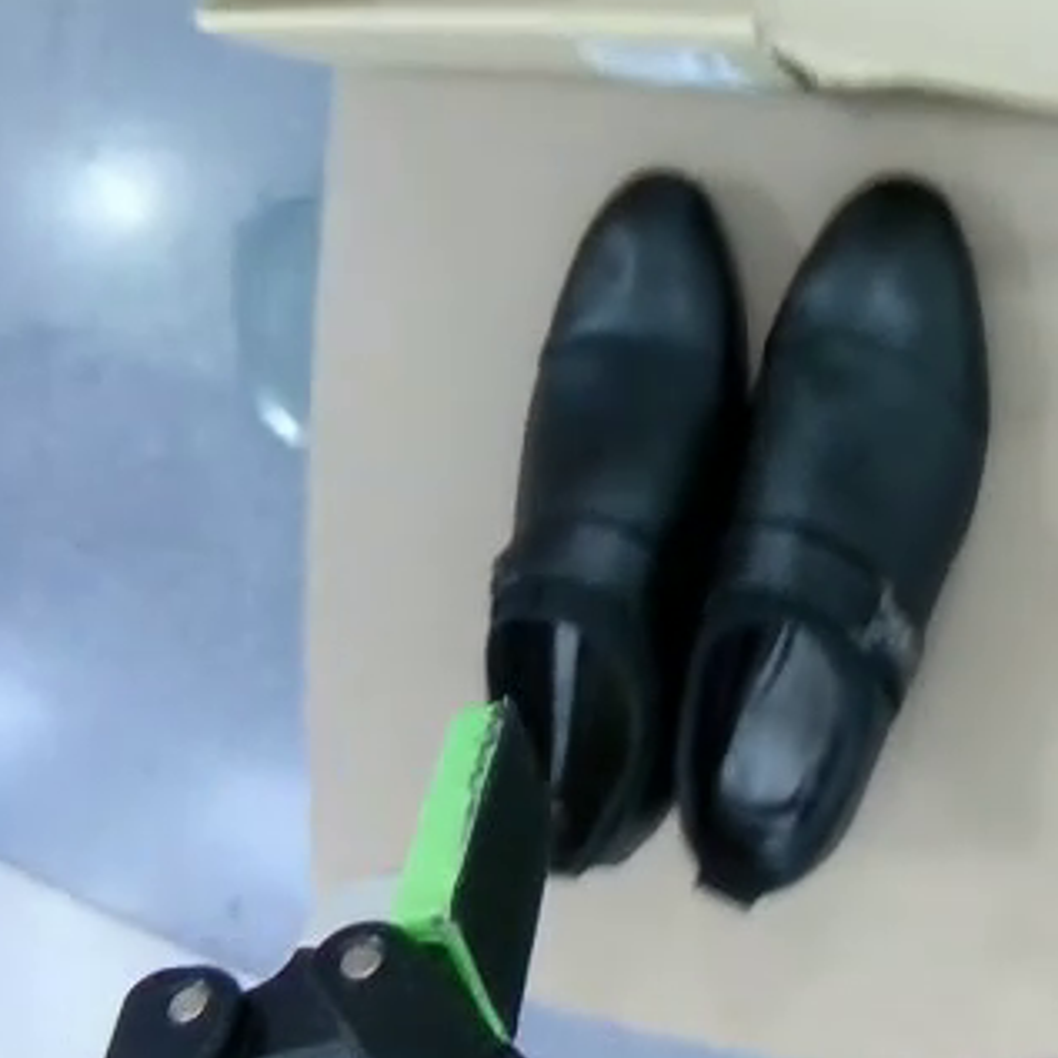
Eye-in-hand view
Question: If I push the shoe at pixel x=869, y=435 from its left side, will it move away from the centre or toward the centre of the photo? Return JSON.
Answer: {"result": "away from the centre"}

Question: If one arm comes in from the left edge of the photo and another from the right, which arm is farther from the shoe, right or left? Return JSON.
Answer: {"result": "left"}

